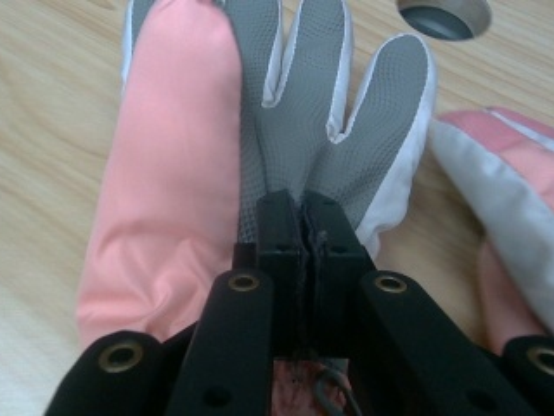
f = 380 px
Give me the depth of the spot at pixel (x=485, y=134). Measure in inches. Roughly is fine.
That's 4 inches.

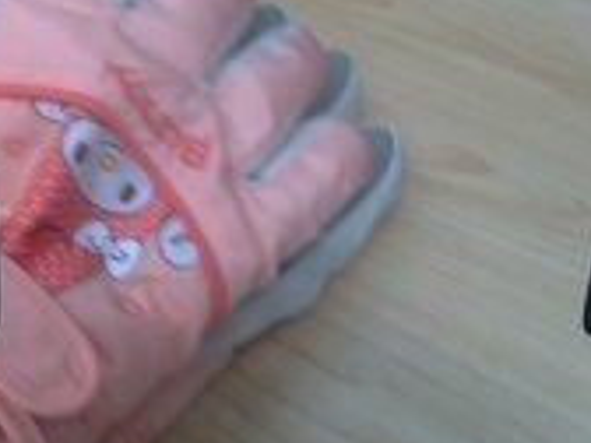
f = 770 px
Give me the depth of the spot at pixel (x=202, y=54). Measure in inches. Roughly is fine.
That's 8 inches.

